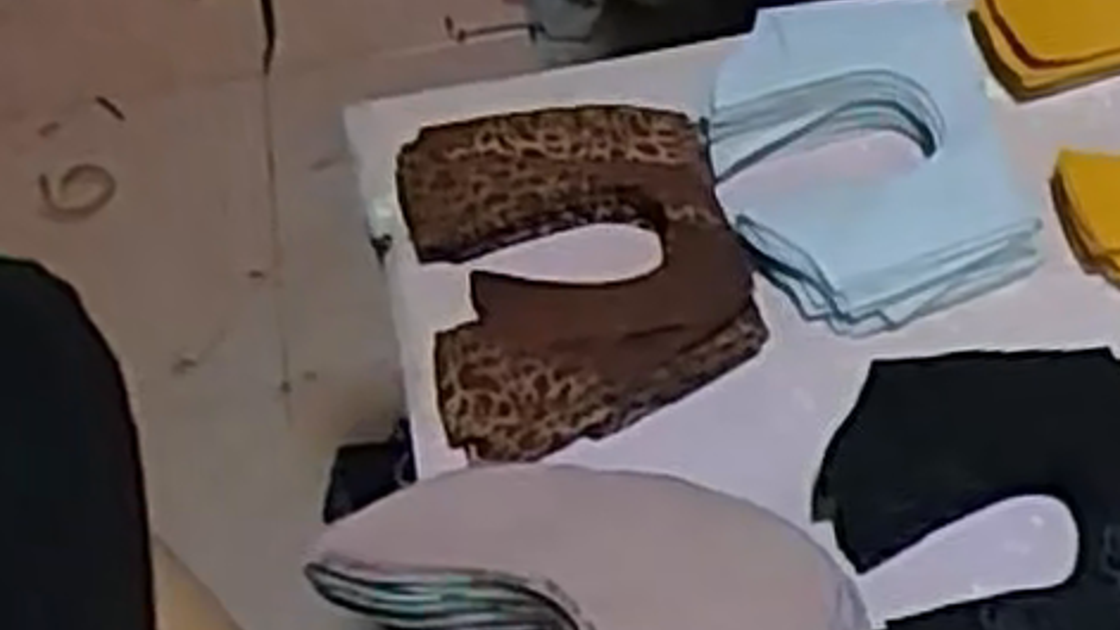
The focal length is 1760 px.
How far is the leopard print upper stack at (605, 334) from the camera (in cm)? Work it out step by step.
Opposite edges: (540, 109), (603, 439)
Real size ≈ 14.0 cm
Size in pixels = √((603 − 540)² + (439 − 109)²) = 336 px
Depth = focal length × real size ÷ size in pixels = 1760 × 14.0 ÷ 336 = 73.3 cm
